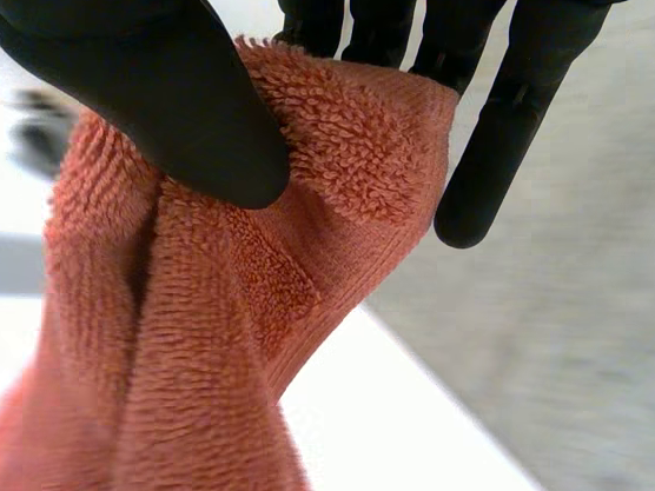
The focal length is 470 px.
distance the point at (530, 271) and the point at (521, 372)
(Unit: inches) 5.3 inches.
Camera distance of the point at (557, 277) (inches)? 23.8 inches.
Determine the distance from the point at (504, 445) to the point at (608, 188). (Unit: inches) 14.0 inches.
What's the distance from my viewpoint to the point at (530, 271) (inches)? 24.6 inches.
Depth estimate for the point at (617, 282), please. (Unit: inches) 22.2 inches.
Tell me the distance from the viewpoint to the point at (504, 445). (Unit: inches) 24.3 inches.
